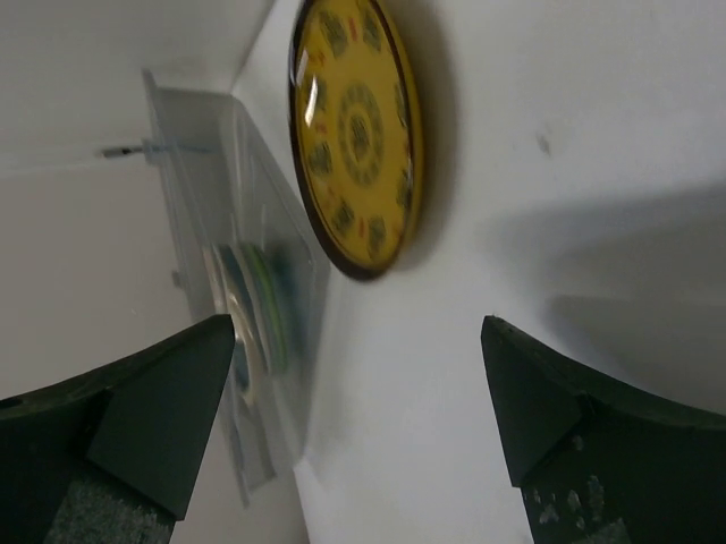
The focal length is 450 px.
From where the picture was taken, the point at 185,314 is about 69.0 cm away.
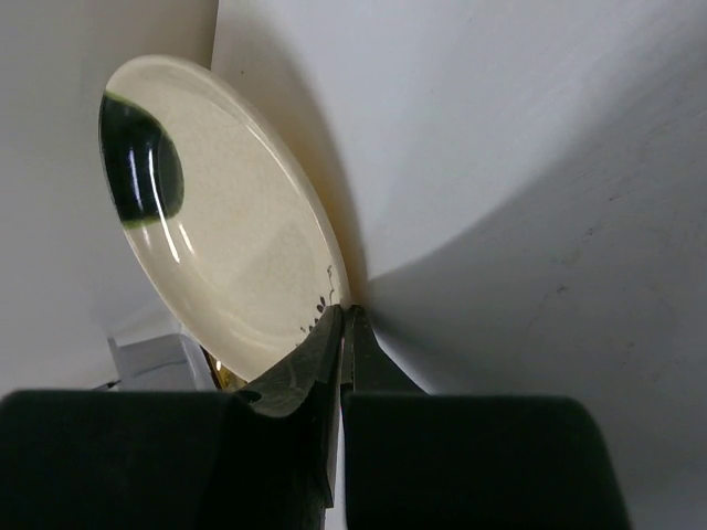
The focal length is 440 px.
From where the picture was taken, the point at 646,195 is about 6.3 cm away.
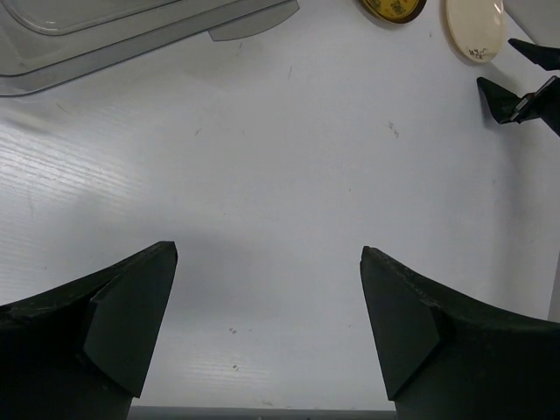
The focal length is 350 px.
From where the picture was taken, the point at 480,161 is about 58.2 cm away.
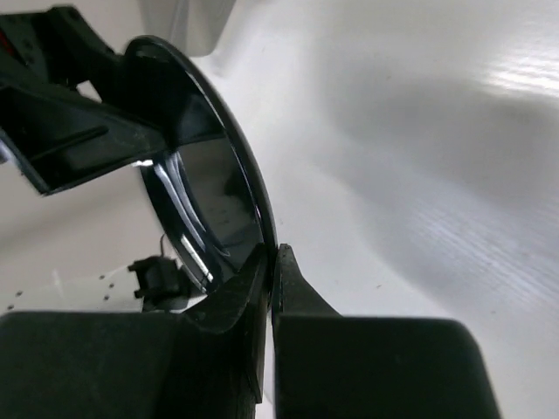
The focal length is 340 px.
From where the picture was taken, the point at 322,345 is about 3.2 cm away.
